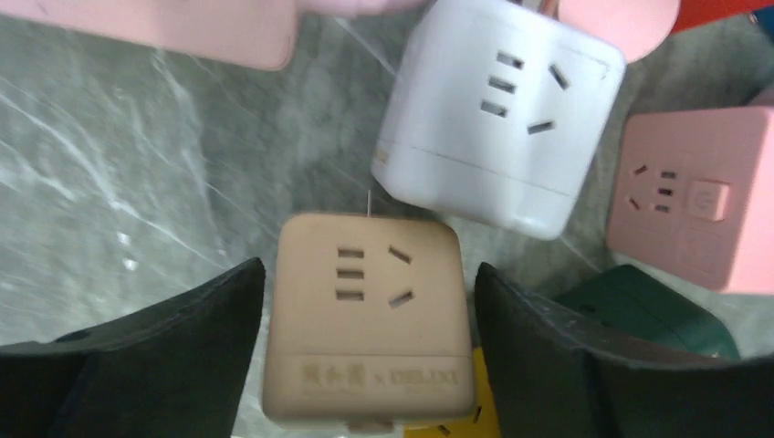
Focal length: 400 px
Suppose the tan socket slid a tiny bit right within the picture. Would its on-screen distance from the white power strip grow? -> No.
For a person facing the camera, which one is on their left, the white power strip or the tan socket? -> The white power strip.
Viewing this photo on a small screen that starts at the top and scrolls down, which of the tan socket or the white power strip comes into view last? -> The tan socket.
